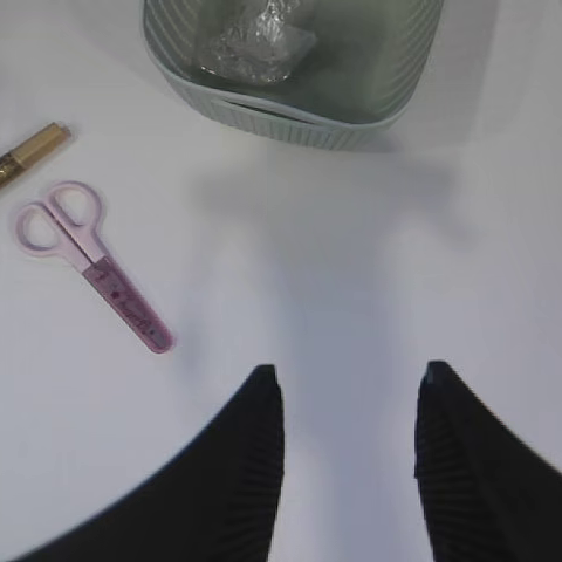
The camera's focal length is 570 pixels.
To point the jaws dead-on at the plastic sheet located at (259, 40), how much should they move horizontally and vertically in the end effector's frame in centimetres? Left: 4.9 cm, up: 4.8 cm
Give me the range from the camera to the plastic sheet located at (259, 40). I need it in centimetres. About 35.7 cm
